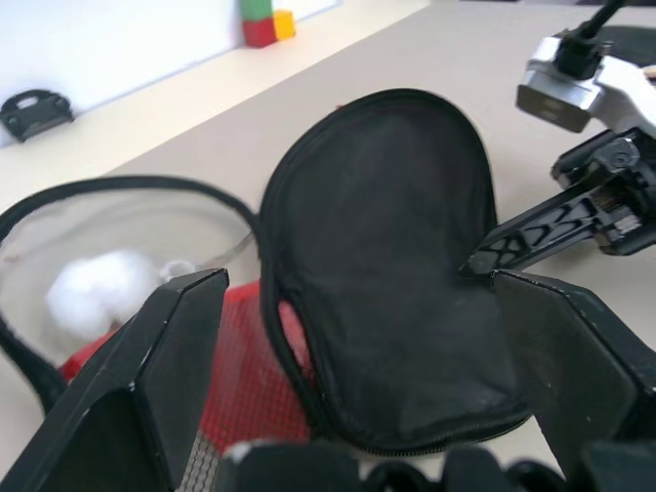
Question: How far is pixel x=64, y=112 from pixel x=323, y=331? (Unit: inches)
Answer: 21.7 in

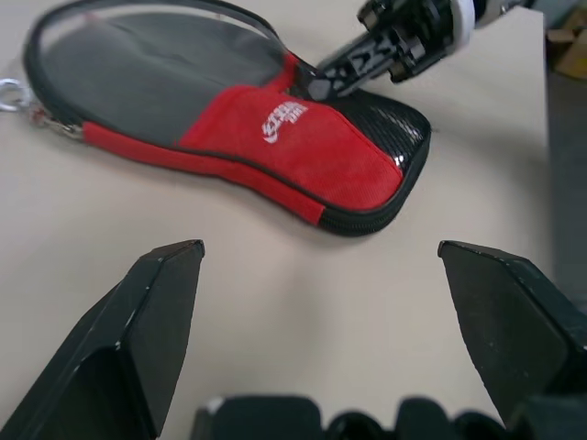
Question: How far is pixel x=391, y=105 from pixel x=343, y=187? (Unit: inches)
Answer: 3.6 in

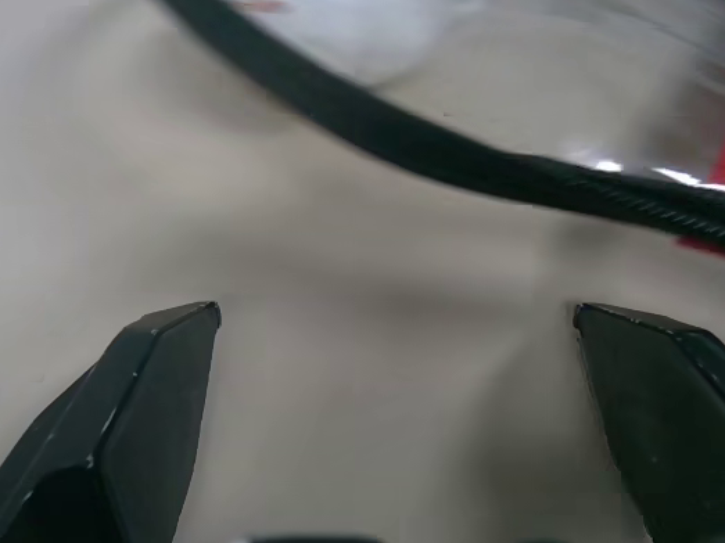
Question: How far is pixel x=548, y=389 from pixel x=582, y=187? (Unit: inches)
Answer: 1.7 in

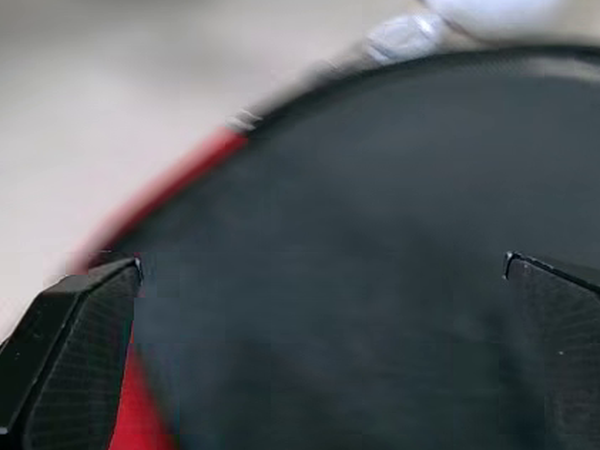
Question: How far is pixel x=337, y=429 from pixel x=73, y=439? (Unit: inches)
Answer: 2.5 in

